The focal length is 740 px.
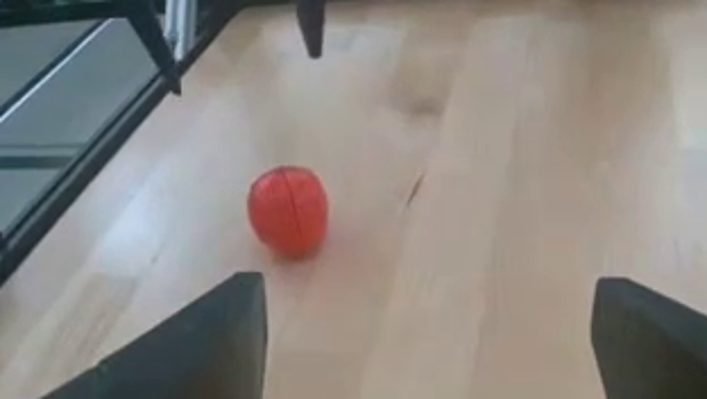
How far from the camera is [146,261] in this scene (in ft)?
1.39

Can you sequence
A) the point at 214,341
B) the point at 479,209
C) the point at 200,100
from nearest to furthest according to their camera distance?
the point at 214,341
the point at 479,209
the point at 200,100

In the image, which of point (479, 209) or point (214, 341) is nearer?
point (214, 341)

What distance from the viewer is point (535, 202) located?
0.40 m

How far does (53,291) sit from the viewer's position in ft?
1.38

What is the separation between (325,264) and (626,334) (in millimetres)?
300

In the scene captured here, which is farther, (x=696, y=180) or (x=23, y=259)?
(x=23, y=259)

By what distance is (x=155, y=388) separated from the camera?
0.230 feet

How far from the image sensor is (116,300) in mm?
401

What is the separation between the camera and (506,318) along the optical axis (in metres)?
0.34

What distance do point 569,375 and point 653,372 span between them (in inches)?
9.02

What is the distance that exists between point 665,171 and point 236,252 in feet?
0.79

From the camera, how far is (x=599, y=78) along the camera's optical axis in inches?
19.27

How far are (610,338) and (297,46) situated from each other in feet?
1.81

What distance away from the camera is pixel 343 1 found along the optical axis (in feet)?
2.25

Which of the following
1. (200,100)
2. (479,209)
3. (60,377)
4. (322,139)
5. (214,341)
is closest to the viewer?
(214,341)

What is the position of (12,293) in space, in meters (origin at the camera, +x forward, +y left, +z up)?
(0.426, 0.197, -0.054)

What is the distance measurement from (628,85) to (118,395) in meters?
0.47

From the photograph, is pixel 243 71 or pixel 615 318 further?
pixel 243 71

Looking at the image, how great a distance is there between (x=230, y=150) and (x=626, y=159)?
0.838ft

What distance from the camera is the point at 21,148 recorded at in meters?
2.45

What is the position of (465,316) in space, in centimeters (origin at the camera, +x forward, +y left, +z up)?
(34.4, -5.2, -5.4)

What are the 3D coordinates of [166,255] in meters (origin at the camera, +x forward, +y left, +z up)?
(0.427, 0.108, -0.032)
